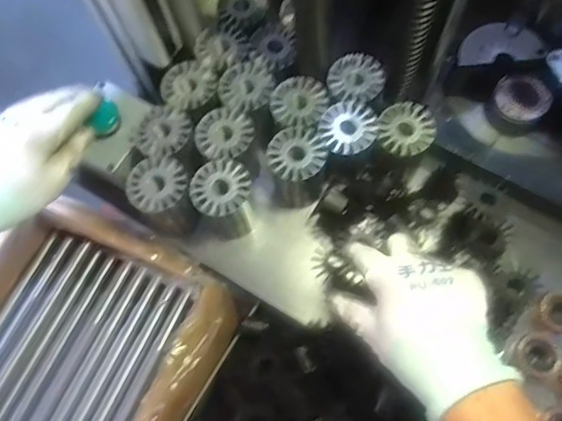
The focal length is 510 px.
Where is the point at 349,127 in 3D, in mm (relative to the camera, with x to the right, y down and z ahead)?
(64, -78, 474)

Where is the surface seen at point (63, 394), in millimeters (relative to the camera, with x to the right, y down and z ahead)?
(-208, 176, 499)

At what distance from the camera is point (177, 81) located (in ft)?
1.643

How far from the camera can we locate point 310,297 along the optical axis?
0.501 metres

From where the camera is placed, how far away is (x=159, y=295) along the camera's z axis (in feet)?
1.700

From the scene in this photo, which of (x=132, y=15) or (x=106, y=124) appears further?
(x=106, y=124)

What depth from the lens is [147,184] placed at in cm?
46.6

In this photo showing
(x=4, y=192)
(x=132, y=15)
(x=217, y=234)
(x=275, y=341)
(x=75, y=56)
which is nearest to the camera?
(x=4, y=192)

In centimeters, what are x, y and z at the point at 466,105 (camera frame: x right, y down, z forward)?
(19.4, -11.0, 52.9)

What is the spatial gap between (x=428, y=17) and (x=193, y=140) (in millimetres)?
232

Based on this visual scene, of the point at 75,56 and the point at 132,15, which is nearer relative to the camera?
the point at 132,15

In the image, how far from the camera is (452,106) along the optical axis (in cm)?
52.7

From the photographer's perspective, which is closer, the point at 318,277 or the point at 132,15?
the point at 132,15

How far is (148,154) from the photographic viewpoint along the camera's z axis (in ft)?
1.559

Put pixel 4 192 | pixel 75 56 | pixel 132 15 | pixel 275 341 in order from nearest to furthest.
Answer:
pixel 4 192 → pixel 132 15 → pixel 275 341 → pixel 75 56

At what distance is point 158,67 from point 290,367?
1.028 ft

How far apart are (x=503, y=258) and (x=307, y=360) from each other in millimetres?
214

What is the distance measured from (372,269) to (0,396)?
0.384 meters

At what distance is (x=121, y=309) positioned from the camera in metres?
0.516

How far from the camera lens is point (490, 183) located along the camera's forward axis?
0.503 metres

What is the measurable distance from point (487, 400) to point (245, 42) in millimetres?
384

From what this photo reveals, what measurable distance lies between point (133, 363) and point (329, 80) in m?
0.332

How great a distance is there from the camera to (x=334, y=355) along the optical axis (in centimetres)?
47.7
